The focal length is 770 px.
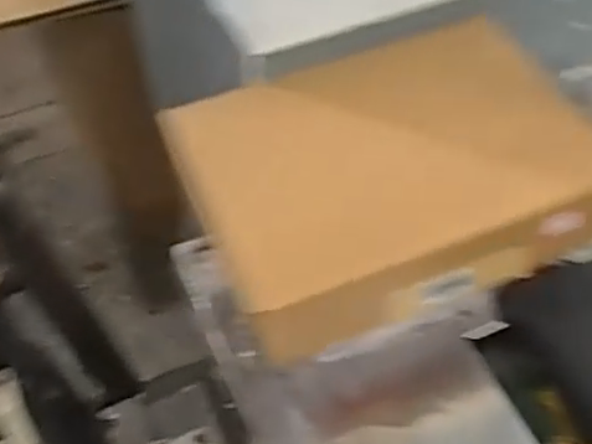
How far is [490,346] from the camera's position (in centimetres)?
83.1

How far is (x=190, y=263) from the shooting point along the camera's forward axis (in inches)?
33.98

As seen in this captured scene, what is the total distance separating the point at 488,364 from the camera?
81.3cm

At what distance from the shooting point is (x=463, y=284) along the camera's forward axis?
0.700 m

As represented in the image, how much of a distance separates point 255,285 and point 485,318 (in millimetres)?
296

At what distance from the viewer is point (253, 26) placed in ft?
2.373

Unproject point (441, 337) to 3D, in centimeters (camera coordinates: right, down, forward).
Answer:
(15.5, 12.4, 81.8)

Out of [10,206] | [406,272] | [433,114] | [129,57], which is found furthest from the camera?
[129,57]

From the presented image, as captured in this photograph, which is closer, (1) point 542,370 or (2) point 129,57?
(1) point 542,370

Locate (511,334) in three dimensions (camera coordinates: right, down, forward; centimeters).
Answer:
(22.9, 11.9, 81.4)

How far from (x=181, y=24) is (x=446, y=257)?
0.859 metres

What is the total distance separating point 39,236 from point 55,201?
4.840 ft

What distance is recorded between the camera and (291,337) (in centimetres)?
60.5

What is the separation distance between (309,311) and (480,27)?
40.5cm

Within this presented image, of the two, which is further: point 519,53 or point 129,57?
point 129,57

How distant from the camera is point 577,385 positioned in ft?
2.557

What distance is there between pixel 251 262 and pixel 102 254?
1.233 m

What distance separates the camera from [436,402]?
2.616 ft

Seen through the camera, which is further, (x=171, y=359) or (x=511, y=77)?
(x=171, y=359)

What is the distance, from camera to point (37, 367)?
82.1 cm

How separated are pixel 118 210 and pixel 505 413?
1.216 m

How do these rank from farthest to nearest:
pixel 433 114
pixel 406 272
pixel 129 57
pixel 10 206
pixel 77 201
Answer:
pixel 77 201
pixel 129 57
pixel 433 114
pixel 406 272
pixel 10 206

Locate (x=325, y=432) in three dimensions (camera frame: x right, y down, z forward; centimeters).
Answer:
(2.9, 20.7, 75.7)
